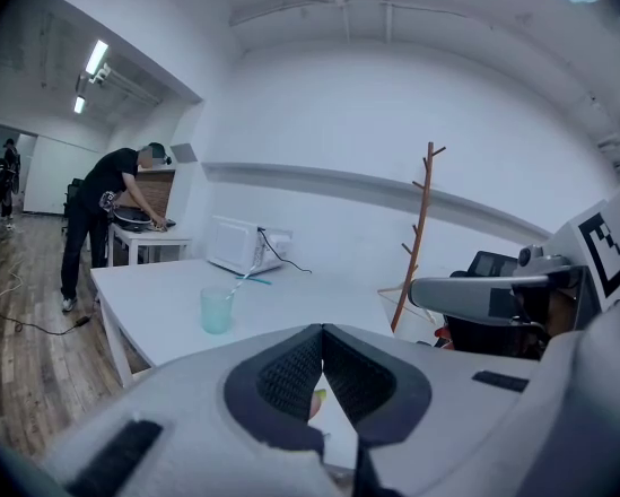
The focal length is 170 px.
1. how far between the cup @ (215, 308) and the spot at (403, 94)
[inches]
About 68.9 inches.
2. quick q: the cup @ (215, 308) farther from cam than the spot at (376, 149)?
No
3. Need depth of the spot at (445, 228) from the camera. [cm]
The spot at (445, 228) sits about 102.9 centimeters away.
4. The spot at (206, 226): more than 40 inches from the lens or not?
Yes
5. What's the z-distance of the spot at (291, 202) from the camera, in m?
The depth is 1.357 meters.
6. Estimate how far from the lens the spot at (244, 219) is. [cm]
Somewhere near 148.9 centimeters.
